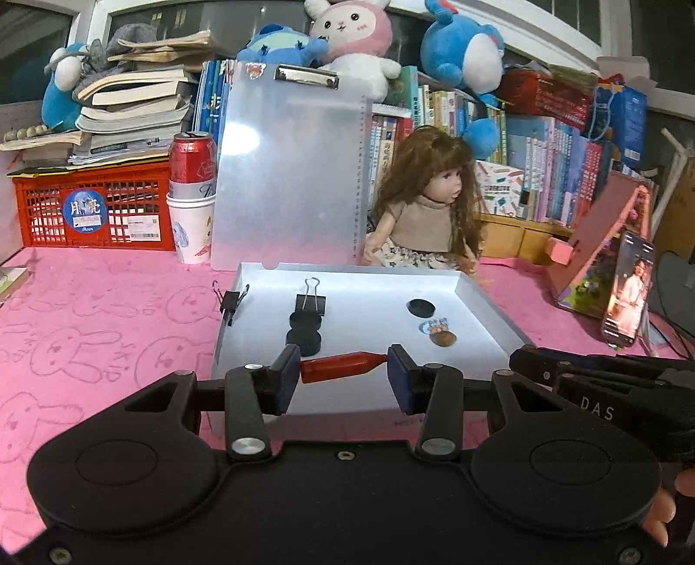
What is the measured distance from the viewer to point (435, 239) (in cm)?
47.9

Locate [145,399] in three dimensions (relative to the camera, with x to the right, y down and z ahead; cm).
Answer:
(-5.6, 3.5, 7.3)

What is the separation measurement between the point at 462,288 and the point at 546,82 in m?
0.502

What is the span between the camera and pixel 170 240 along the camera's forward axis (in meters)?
0.459

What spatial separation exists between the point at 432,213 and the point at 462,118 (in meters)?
0.239

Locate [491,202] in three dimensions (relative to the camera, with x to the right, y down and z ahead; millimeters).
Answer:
(275, -134, 560)

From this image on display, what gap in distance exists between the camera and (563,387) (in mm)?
128

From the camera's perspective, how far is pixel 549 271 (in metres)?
0.510

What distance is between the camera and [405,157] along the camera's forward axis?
430 mm

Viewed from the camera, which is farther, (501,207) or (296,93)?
(501,207)

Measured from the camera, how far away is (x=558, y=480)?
42 millimetres

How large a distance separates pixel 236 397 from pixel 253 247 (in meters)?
0.380

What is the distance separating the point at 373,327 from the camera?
0.349 meters

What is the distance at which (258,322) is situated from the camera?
1.069ft

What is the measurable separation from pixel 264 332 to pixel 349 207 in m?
0.240

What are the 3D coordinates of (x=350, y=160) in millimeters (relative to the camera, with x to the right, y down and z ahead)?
(8, -172, 471)

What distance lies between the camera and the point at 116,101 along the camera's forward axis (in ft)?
1.130

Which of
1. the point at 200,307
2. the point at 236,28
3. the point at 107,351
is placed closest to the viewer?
the point at 107,351

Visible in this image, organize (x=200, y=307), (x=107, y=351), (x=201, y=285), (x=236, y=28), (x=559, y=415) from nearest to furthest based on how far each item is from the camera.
(x=559, y=415) < (x=107, y=351) < (x=200, y=307) < (x=201, y=285) < (x=236, y=28)

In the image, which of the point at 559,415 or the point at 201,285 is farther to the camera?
the point at 201,285

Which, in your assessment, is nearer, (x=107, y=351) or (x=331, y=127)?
(x=107, y=351)

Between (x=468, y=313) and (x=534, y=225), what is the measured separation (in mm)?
328

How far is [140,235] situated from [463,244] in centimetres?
51.3
